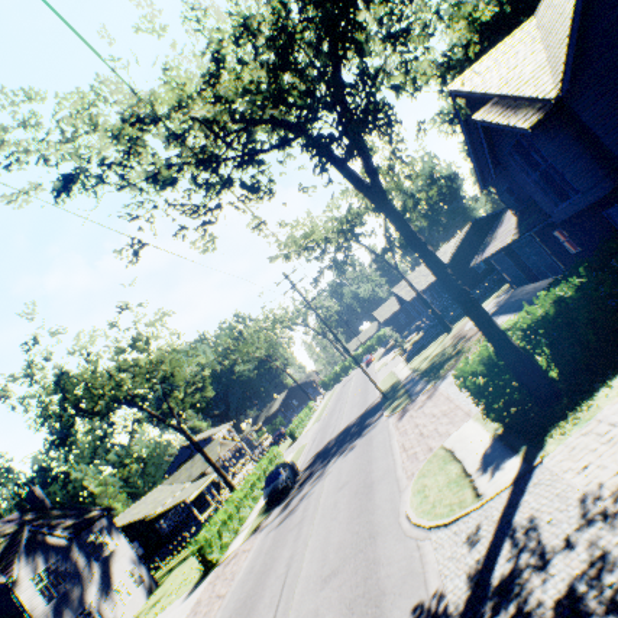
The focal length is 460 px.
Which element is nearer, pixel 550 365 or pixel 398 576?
pixel 398 576

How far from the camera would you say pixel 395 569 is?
1097 cm

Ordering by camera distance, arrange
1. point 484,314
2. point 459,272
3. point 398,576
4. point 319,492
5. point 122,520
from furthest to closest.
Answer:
point 122,520, point 459,272, point 319,492, point 484,314, point 398,576

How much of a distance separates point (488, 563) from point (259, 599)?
10.9 metres

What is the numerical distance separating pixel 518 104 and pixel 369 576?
17.4 metres

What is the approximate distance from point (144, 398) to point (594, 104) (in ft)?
127

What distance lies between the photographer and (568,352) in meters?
12.5

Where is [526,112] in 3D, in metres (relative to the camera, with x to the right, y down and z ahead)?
(8.41, -7.60, 16.99)

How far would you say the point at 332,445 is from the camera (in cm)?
3454

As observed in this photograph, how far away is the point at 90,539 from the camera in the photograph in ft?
116

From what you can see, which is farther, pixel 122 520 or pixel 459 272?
pixel 122 520

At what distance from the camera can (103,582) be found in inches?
1321

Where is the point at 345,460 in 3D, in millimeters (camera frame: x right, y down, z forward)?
(2143, 8432, 26015)

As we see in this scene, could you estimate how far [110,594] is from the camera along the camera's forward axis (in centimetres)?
3334

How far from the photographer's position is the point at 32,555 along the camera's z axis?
30729mm

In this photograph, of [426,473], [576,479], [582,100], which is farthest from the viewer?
[582,100]

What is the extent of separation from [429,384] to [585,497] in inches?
747

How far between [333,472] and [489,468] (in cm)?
1525

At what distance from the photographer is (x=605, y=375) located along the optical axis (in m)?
11.2

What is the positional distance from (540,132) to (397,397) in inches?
756

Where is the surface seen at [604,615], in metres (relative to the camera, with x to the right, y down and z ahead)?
(3.77, 3.89, 5.72)

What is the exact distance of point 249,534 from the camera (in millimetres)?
27508

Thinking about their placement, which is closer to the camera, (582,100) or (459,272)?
(582,100)
